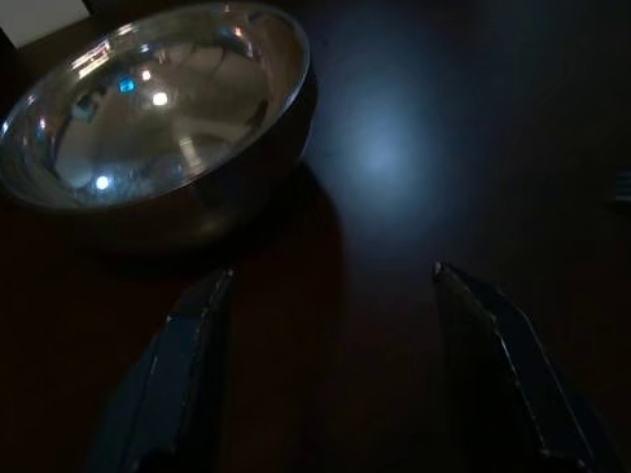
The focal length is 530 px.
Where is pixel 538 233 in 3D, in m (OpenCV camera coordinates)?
(0.088, -0.001, 0.215)

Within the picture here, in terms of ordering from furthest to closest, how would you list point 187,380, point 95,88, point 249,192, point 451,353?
point 95,88, point 249,192, point 451,353, point 187,380

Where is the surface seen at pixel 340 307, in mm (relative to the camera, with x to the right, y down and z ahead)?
(9, 28, 212)

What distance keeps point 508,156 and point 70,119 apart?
0.724ft

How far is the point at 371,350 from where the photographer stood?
0.195 metres

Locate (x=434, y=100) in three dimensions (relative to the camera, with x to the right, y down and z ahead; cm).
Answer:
(6.6, -7.6, 29.8)

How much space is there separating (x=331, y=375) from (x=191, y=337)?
116 mm

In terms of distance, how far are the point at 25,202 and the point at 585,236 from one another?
0.221m

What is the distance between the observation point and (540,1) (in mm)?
342

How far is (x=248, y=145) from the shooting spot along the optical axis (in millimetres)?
198

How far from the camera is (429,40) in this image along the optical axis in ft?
1.123

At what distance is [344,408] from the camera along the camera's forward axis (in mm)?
179

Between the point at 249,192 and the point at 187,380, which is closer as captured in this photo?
the point at 187,380

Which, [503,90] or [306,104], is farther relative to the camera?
[503,90]

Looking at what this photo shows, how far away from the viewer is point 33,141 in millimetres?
252

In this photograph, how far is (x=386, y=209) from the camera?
0.811 feet

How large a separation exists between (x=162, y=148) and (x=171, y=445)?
239mm

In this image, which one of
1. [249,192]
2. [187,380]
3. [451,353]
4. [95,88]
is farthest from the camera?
[95,88]

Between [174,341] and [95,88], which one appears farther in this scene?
[95,88]

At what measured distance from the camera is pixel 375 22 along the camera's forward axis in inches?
14.82

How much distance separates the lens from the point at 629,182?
0.221 metres

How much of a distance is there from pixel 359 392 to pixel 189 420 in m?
0.120

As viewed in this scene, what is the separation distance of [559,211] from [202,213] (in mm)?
143
